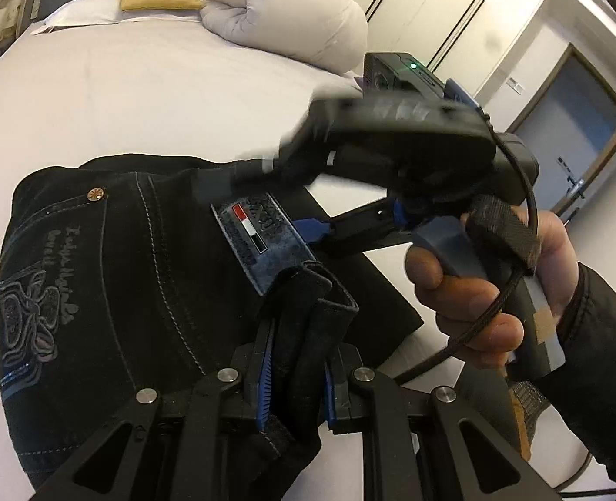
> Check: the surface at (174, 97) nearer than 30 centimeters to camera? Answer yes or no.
no
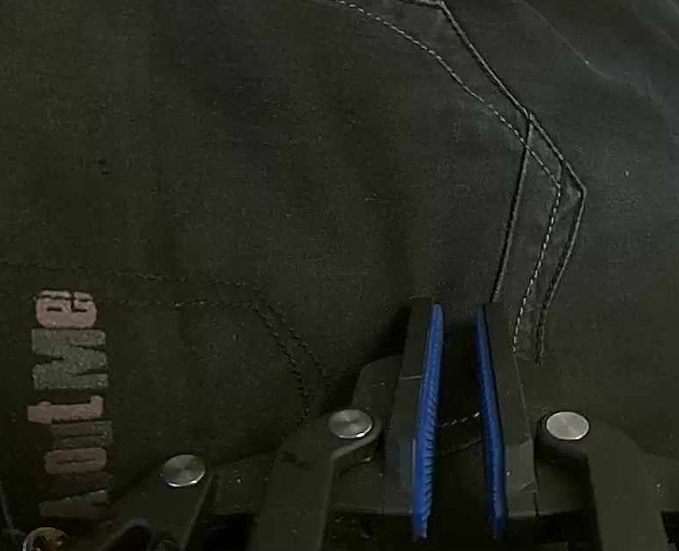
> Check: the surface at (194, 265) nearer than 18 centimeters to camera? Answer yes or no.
yes
